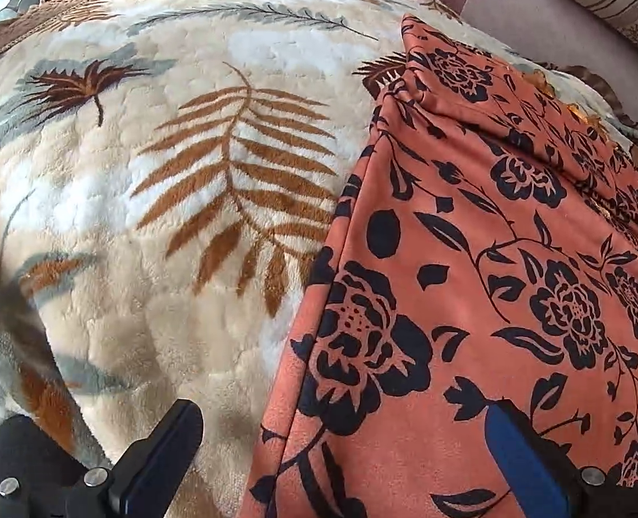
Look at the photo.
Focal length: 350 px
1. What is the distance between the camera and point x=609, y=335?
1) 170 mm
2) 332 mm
1
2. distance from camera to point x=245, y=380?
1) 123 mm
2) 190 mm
1
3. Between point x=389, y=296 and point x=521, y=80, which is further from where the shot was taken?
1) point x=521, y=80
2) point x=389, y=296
1
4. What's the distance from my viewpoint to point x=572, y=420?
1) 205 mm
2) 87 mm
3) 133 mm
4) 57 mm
3
